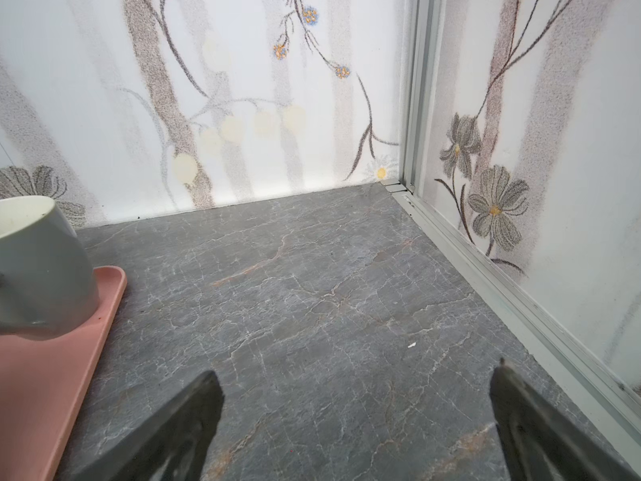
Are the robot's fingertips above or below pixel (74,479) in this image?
above

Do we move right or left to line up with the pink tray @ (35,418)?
left

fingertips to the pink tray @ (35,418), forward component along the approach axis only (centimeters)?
5.6

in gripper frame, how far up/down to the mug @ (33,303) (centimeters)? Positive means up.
-5.7

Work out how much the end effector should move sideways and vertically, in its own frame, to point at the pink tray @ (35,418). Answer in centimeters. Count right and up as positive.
-22.3, -10.9

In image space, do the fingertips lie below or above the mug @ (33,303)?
below

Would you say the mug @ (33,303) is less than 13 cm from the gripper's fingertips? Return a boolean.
false

